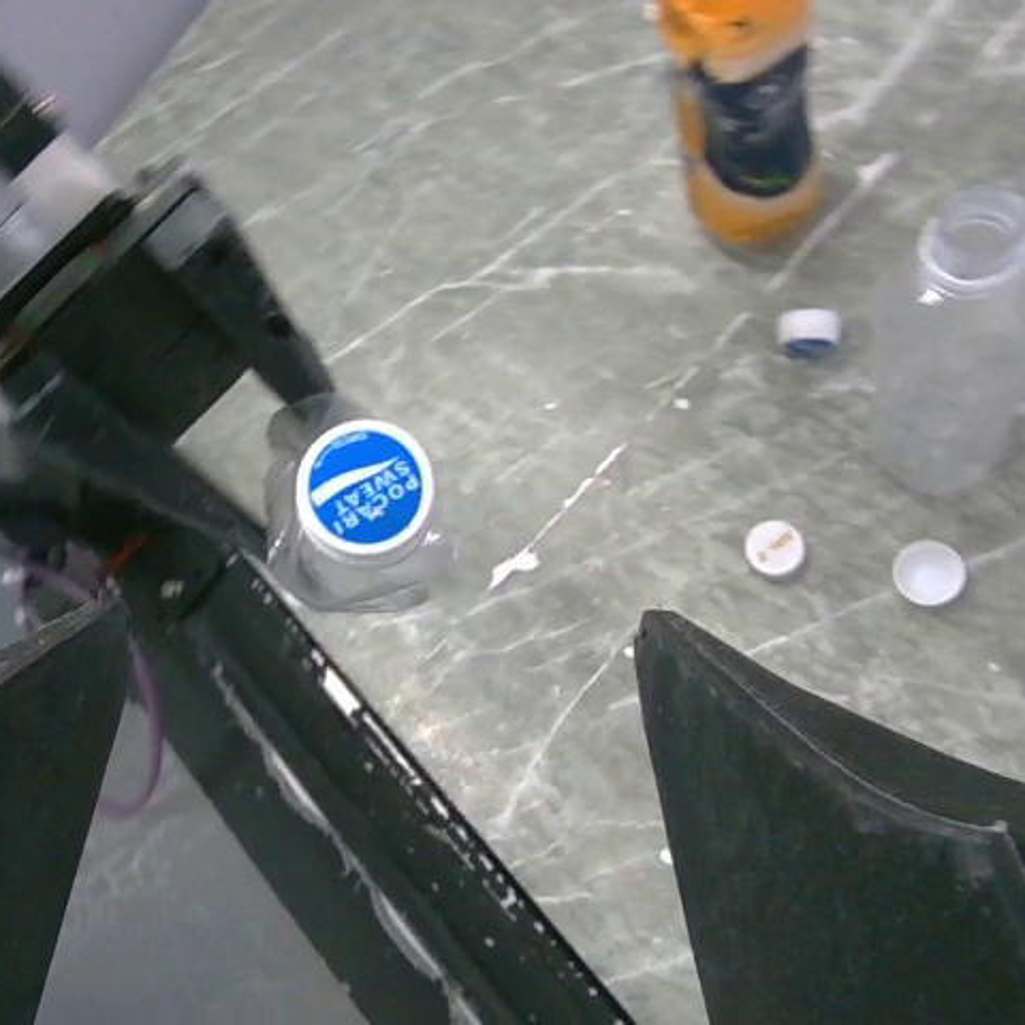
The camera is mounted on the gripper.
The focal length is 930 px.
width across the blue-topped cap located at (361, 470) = 2.8cm
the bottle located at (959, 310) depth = 31.0cm
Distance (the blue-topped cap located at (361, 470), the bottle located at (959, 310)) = 23.3cm
